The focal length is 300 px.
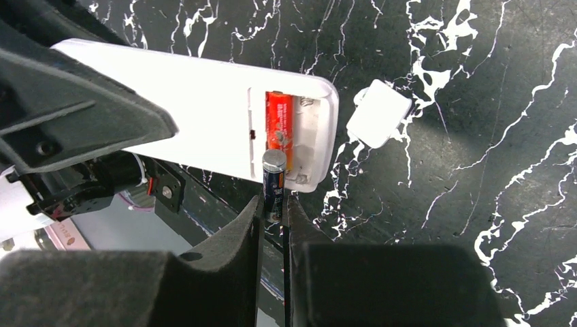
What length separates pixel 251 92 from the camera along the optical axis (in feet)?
0.380

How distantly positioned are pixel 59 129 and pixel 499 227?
0.290 meters

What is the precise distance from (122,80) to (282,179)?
0.081 meters

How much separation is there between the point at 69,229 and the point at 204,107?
2.768ft

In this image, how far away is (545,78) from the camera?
18.1cm

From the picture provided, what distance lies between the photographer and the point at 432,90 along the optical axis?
21.7 centimetres

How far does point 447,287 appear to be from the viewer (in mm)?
31

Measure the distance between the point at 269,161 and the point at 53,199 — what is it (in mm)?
355

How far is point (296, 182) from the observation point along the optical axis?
13.9 centimetres

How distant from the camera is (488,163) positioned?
213 mm

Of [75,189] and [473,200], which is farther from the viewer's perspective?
[75,189]

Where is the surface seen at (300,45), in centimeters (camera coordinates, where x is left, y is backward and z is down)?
(-1.0, -26.2, -10.7)

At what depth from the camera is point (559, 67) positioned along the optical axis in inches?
6.92

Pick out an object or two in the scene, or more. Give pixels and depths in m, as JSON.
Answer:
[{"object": "seated battery", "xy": [278, 119], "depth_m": 0.119}, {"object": "open remote control", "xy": [197, 129], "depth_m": 0.132}]

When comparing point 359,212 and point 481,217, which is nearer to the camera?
point 481,217

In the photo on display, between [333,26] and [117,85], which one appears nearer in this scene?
[117,85]

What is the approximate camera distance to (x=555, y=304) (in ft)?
0.719

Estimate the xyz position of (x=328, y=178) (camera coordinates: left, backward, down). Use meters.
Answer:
(-0.039, -0.290, 0.011)
